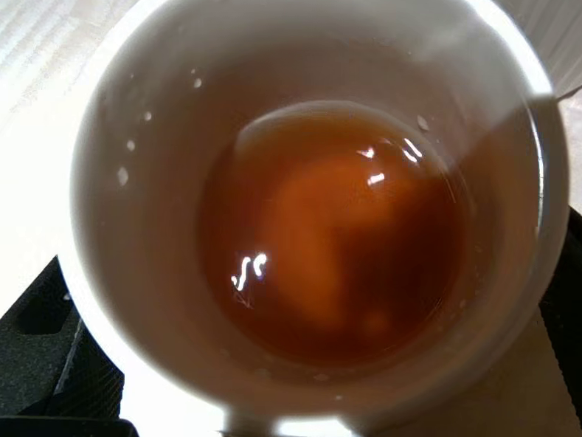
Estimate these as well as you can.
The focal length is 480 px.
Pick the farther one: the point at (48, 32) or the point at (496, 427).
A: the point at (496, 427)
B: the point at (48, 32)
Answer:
B
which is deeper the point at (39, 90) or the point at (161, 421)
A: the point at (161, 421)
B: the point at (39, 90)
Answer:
B
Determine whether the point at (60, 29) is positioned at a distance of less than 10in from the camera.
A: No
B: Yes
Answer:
B
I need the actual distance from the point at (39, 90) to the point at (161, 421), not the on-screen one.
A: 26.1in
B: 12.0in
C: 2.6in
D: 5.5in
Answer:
D
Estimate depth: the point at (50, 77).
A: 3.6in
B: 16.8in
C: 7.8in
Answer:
C
